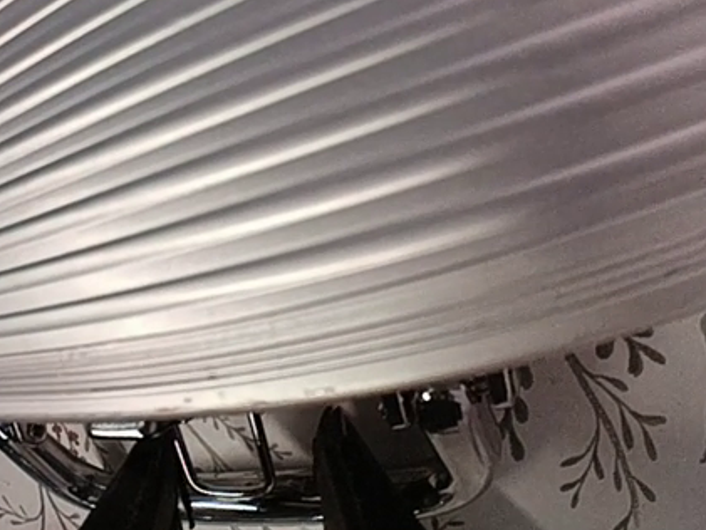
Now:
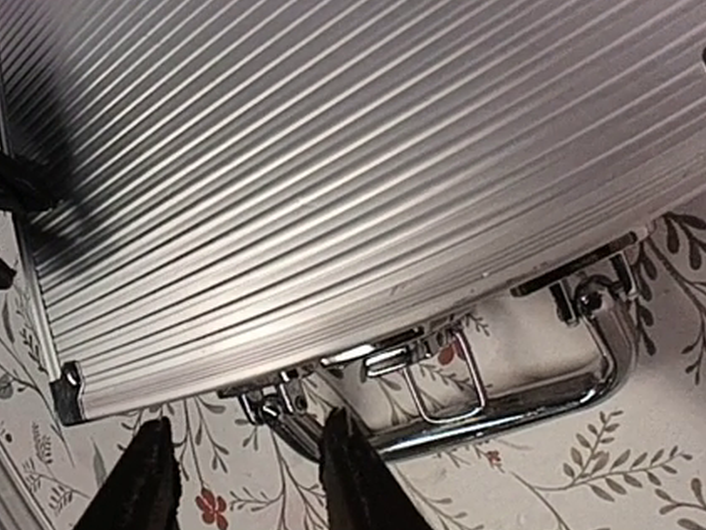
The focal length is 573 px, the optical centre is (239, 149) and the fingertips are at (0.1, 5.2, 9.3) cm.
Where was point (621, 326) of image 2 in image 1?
[479, 440]
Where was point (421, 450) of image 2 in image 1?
[197, 514]
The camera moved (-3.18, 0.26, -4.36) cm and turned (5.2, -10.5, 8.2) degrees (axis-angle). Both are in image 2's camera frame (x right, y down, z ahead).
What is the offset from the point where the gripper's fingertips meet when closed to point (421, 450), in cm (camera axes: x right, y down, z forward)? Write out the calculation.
Match in image 1: (197, 514)
Lens distortion: noticeable, but triangulation still works here
Without the rotation = (197, 514) rotated by (-5.2, 10.5, -8.2) degrees = (364, 592)
Parallax in y = 592 - 450 = 142 px
Pixels from centre = 592 - 149 = 443 px
Depth = (focal length * move down - pixels from centre * move ahead) / parallax = (573 * 0.26 - 443 * (-4.36)) / 142 = (148.98 - (-1931.48)) / 142 = 2080.46 / 142 = 14.7 cm
Right of the camera: about 5.3 cm
Down from the camera: about 8.9 cm
Offset = (right, down, depth) - fingertips = (5.3, 8.9, 14.7) - (0.1, 5.2, 9.3) = (5.2, 3.7, 5.4) cm
Is that point where the fingertips would close? no
